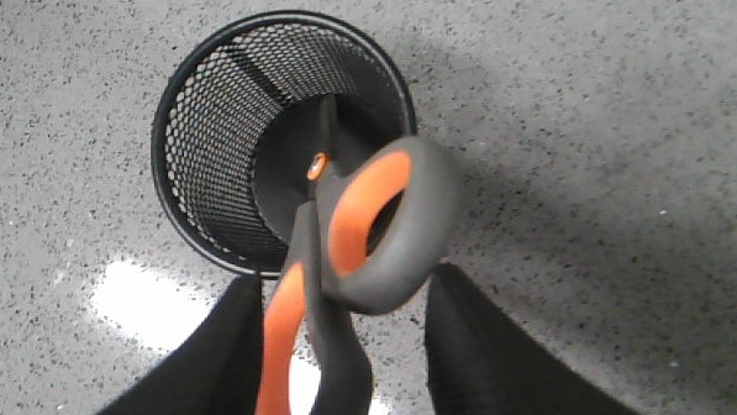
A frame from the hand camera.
the scissors near column 375, row 277 z distance from camera = 0.10 meters
